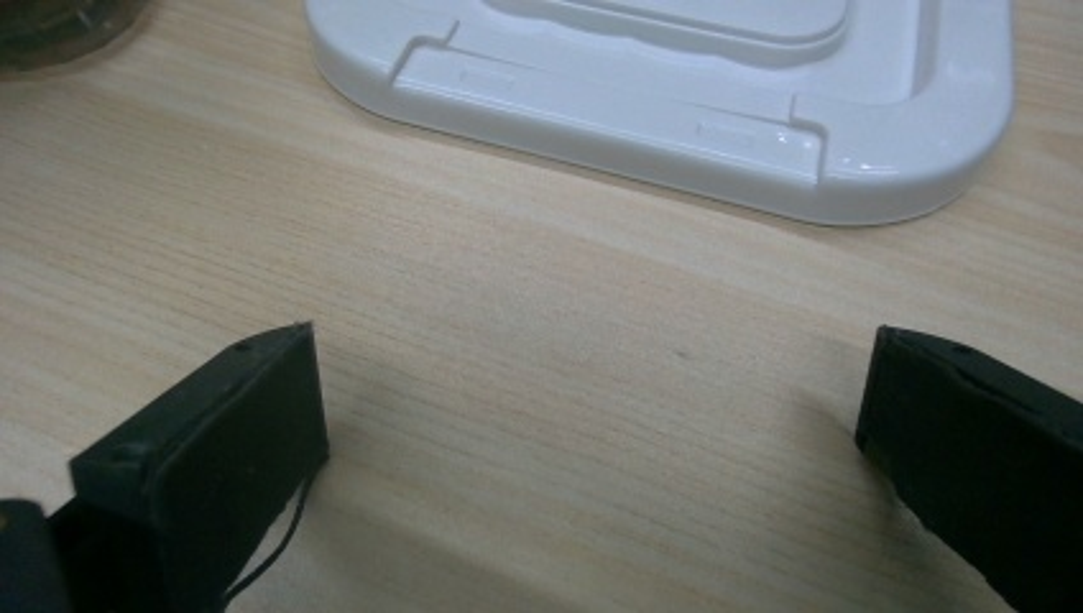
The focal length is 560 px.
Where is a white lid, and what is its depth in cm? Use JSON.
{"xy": [665, 116], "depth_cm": 11.8}
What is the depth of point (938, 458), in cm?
6.9
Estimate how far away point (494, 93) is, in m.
0.121
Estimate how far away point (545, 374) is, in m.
0.102
